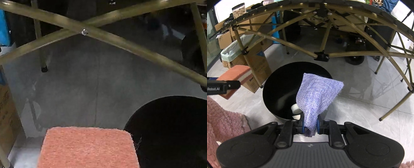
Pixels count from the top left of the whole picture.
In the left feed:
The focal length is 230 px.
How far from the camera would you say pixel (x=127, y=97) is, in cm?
It's 76.4 centimetres away.
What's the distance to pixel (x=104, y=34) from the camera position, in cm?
The camera is 29.1 centimetres from pixel (x=104, y=34).
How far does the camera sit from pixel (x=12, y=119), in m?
Close to 0.590 metres.
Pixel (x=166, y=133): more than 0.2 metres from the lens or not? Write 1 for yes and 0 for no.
1
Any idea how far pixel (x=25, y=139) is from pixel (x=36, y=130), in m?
About 0.045 metres.
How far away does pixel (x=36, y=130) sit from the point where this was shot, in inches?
Depth: 25.5 inches.
